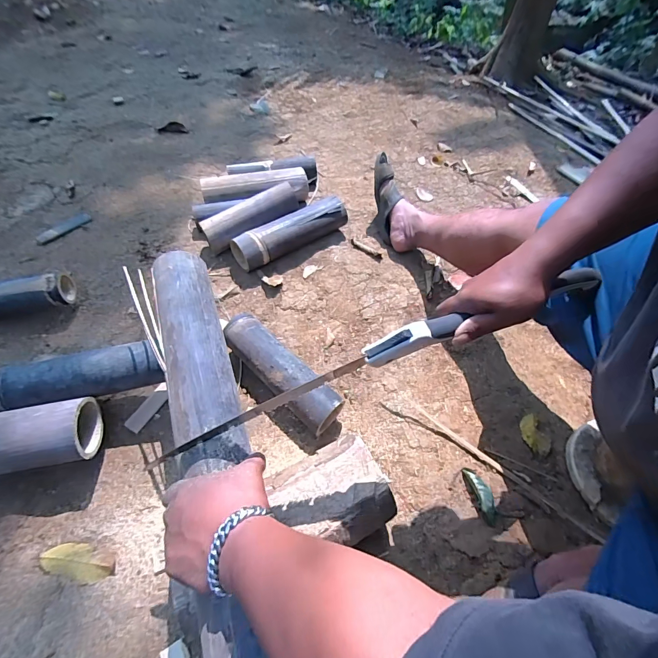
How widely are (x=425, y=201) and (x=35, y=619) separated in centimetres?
123.6

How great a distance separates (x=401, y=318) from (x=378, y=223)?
32.8 centimetres

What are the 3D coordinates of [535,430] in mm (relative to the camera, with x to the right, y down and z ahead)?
(387, 188, 666)

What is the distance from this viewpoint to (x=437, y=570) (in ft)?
1.75

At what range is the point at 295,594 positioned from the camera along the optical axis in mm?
233

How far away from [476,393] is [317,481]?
1.284ft

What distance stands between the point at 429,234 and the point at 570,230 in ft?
1.68

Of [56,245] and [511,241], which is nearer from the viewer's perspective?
[511,241]

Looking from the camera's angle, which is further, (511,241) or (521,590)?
(511,241)

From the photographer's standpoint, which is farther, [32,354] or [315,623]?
[32,354]

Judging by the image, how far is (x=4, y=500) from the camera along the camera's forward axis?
0.56 m

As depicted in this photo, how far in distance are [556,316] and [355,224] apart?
2.143 feet

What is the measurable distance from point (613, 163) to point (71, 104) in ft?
6.54

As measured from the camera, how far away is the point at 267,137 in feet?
4.51

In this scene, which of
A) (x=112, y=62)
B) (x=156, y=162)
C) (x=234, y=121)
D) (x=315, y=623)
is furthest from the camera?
(x=112, y=62)

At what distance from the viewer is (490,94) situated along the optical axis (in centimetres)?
170.3

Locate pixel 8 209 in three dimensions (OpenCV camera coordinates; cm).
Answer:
(-92.2, -34.7, 103.5)

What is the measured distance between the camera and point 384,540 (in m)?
0.55

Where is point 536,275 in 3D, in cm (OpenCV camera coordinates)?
(21.7, -5.6, 36.3)

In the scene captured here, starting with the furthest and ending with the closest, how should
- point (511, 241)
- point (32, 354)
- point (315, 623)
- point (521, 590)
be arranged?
point (32, 354) → point (511, 241) → point (521, 590) → point (315, 623)

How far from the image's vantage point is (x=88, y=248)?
94.1 centimetres

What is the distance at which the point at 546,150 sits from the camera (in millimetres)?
1355

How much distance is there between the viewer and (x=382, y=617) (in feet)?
0.65
